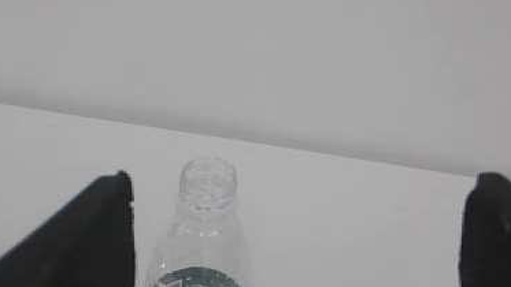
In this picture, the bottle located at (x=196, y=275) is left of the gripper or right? Left
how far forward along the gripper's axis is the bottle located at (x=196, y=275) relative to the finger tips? 17.7 centimetres
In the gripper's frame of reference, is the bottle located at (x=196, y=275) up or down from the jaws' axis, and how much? 17.8 centimetres down
